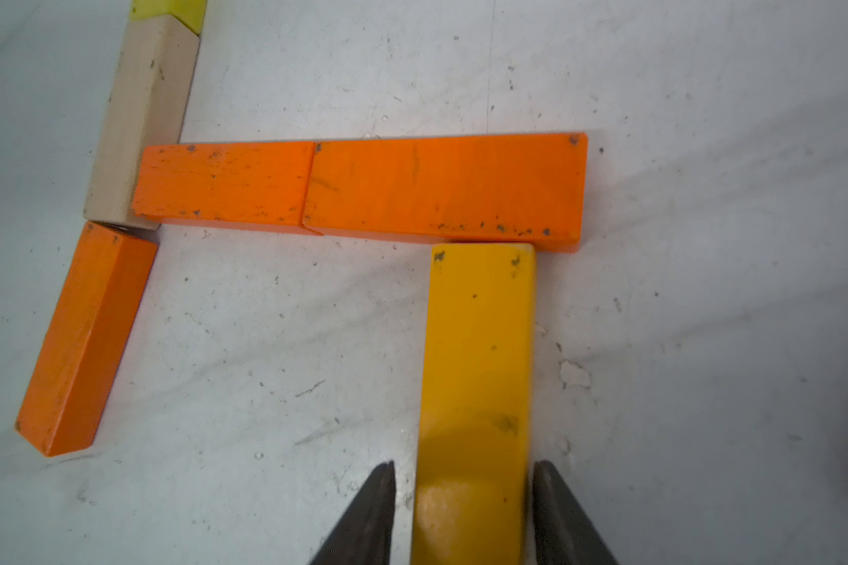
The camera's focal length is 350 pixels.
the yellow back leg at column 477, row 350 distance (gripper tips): 0.037 meters
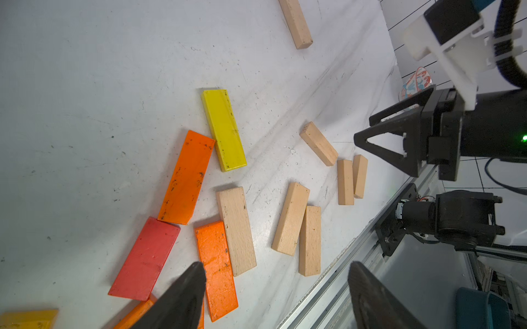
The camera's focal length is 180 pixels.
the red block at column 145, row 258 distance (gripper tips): 0.133 meters
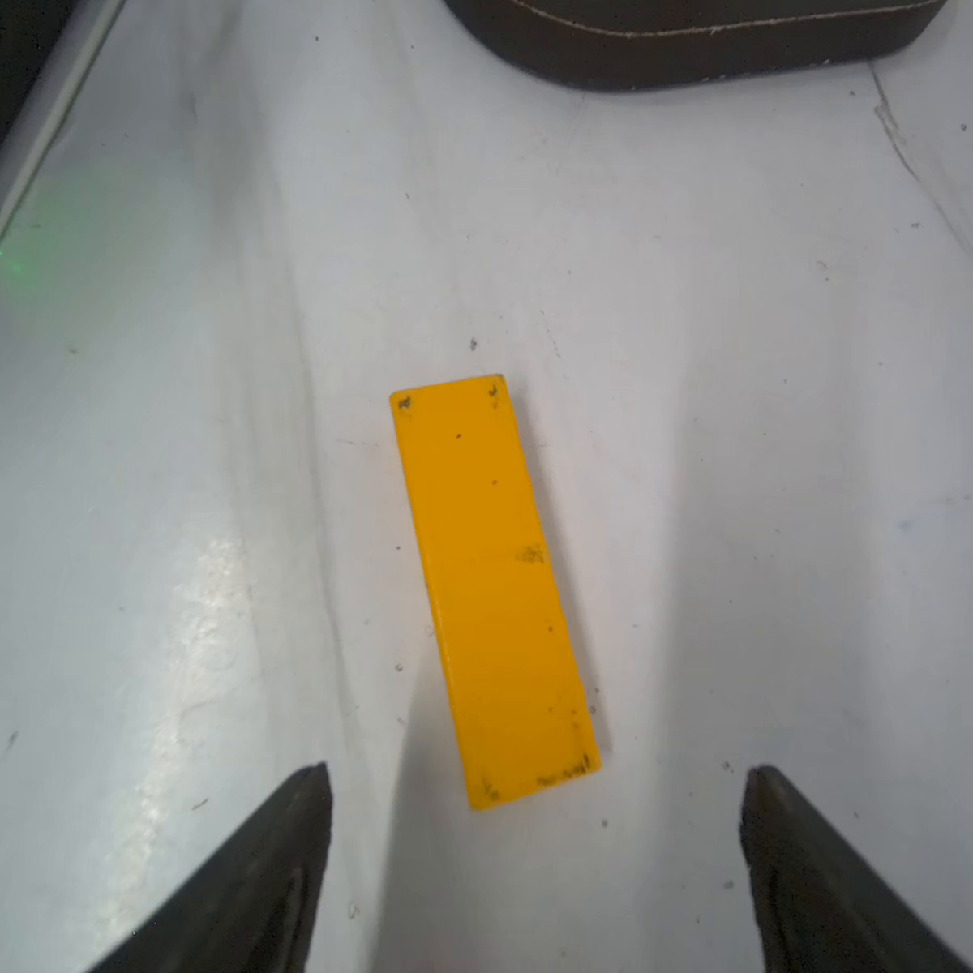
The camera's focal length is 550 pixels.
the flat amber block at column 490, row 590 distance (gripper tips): 0.040 meters
